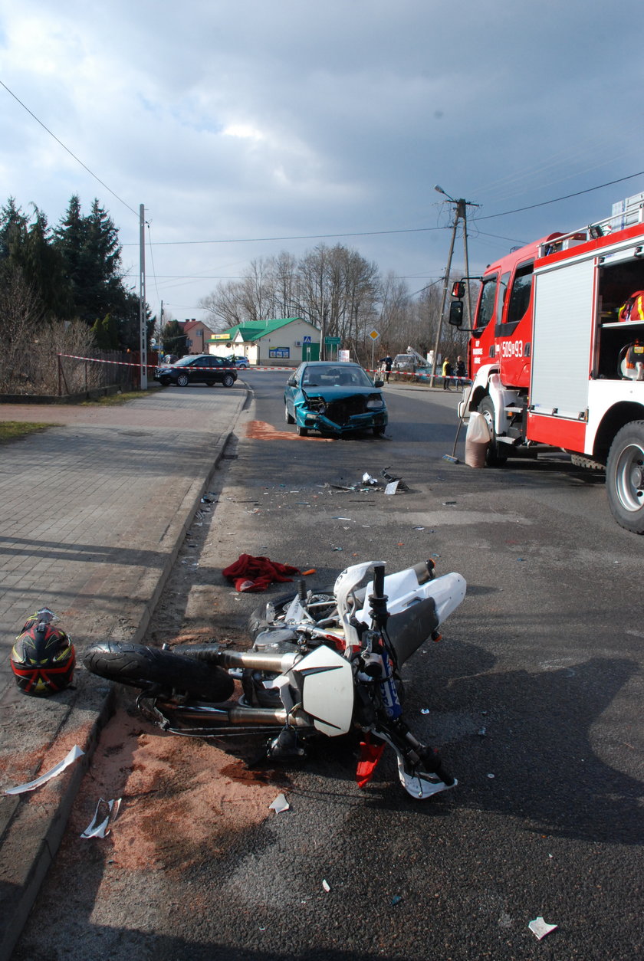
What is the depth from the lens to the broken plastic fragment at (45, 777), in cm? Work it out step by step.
Edge pixels: (10, 795), (81, 748)
True span across the view ≈ 34.4 cm
Apparent span = √((81 − 10)² + (795 − 748)²) = 85 px
Focal length ≈ 720 px
Distance = focal length × true span ÷ apparent span = 720 × 34.4 ÷ 85 = 291.4 cm
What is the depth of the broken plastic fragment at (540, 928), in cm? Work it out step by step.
Edge pixels: (536, 939), (556, 924)
True span across the view ≈ 7.7 cm
Apparent span = √((556 − 536)² + (939 − 924)²) = 25 px
Distance = focal length × true span ÷ apparent span = 720 × 7.7 ÷ 25 = 221.8 cm
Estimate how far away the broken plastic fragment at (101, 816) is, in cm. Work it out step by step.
Edge pixels: (81, 837), (121, 799)
True span across the view ≈ 21.5 cm
Apparent span = √((121 − 81)² + (837 − 799)²) = 55 px
Distance = focal length × true span ÷ apparent span = 720 × 21.5 ÷ 55 = 281.5 cm
